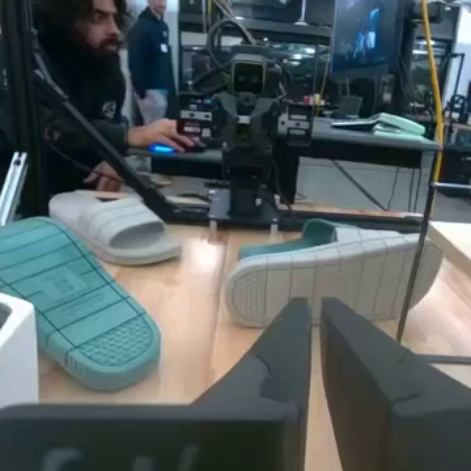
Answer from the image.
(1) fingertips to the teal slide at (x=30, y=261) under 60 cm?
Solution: Yes
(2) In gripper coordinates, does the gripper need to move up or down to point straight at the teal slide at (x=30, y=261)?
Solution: Down
